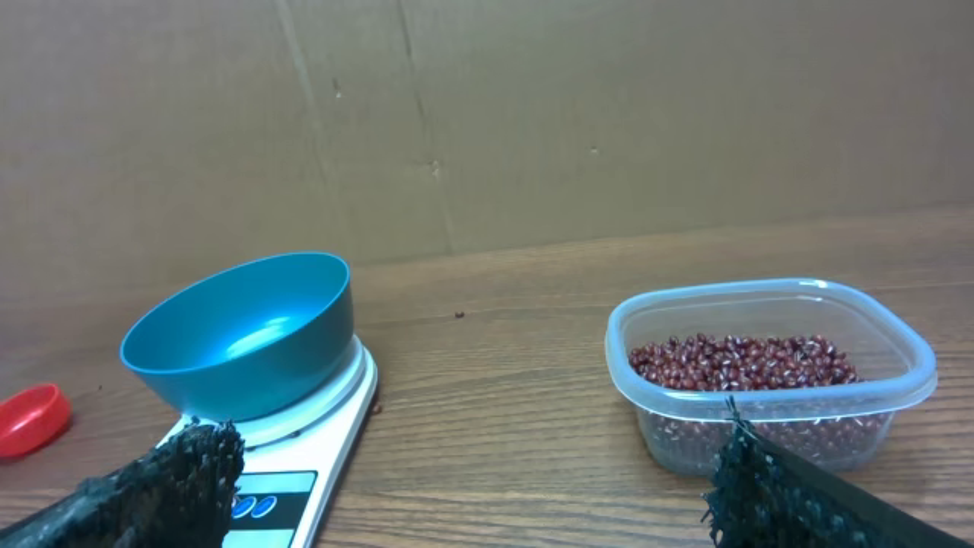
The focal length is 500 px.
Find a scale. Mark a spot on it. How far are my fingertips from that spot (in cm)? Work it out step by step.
Where the fingertips would meet: at (482, 452), depth: about 9.5 cm
Scale: at (299, 440), depth: about 34.2 cm
Forward = object depth - fingertip depth = 34.2 - 9.5 = 24.7 cm
Right of the fingertips: about -12.8 cm
Down from the fingertips: about 8.3 cm
Total distance = sqrt(forward^2 + right^2 + down^2) = sqrt(24.7^2 + (-12.8)^2 + 8.3^2) = 29.0 cm
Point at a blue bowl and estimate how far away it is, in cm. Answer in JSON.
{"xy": [259, 350], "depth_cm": 30.9}
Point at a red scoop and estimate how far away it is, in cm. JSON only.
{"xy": [35, 411], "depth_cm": 42.9}
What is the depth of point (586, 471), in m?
0.307
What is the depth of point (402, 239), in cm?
65.6
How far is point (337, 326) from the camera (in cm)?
35.9
